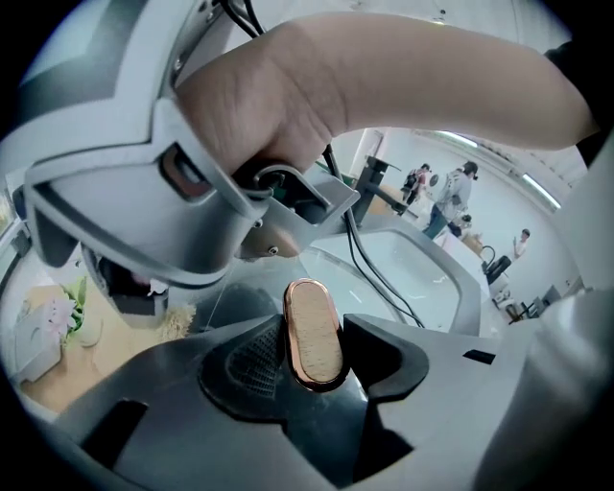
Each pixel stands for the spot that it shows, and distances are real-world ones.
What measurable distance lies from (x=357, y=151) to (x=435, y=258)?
3.936m

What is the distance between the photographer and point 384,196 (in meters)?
0.283

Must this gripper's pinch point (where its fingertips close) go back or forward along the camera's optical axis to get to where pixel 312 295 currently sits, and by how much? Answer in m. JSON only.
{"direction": "back", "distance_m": 0.029}

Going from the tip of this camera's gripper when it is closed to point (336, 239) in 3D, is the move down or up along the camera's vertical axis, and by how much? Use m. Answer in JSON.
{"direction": "up", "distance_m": 0.065}

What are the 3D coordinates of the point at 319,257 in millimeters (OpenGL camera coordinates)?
(15, -22, -237)

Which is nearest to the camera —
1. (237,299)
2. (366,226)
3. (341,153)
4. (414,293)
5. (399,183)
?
(237,299)

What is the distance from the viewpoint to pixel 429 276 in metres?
0.342

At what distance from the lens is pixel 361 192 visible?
0.341m

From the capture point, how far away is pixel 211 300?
0.132 meters

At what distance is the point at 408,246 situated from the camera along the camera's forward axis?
1.481 feet

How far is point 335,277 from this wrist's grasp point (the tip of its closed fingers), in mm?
108

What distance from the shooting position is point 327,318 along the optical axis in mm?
71

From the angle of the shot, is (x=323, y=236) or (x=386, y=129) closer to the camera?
(x=323, y=236)

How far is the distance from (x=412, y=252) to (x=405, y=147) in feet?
16.515

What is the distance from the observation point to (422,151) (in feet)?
10.586

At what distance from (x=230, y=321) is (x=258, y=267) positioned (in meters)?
0.079

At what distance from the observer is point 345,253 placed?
29.3cm

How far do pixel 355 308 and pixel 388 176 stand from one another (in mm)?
4860

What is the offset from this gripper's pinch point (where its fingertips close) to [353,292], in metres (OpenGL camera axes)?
(0.054, -0.016, -0.092)

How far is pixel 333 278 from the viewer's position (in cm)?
21.2

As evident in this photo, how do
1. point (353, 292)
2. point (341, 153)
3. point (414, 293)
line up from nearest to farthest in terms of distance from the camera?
point (353, 292)
point (414, 293)
point (341, 153)

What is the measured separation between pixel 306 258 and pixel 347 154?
393.4cm

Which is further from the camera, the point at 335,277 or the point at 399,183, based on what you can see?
the point at 399,183

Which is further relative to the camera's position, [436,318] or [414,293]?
[414,293]

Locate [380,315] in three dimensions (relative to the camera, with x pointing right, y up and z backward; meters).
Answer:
(0.096, -0.099, -0.178)

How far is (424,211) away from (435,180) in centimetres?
91.6

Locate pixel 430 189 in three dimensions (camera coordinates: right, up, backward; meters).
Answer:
(3.289, 1.522, -3.206)
